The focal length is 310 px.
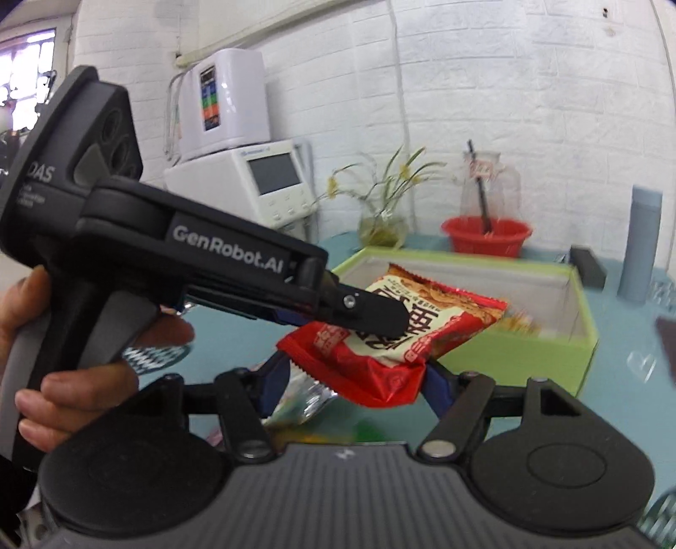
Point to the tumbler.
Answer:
(640,245)

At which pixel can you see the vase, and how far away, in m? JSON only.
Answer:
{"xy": [382, 224], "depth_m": 0.666}

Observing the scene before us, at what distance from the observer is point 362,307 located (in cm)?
12.0

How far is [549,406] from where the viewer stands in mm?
75

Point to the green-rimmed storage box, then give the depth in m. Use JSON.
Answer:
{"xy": [583, 325], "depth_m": 0.207}

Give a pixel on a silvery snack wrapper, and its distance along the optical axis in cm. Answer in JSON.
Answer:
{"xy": [304, 401], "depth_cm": 24.6}

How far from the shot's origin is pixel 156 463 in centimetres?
4.4

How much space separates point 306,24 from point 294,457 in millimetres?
990

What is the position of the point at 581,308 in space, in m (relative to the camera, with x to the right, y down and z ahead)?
(0.209, 0.025, 0.224)

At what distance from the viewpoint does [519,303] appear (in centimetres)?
34.6

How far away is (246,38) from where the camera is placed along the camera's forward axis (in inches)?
29.29

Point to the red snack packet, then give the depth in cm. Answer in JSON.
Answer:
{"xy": [393, 338], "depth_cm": 13.0}

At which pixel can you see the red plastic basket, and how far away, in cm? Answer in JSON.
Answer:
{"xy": [486, 239], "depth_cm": 51.0}

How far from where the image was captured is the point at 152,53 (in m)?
0.754

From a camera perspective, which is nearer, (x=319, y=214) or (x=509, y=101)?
(x=509, y=101)

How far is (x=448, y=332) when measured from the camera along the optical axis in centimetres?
12.9

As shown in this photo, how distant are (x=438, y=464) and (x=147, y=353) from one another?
47.2 centimetres

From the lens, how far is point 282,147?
80.1 centimetres

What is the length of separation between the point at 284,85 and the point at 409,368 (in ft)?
3.075

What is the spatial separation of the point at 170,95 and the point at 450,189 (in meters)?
0.814

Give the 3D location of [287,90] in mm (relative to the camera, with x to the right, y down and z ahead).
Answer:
(-178, -562, 799)

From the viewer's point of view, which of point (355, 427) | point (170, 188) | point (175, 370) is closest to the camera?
point (355, 427)

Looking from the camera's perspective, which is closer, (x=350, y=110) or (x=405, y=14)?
(x=405, y=14)
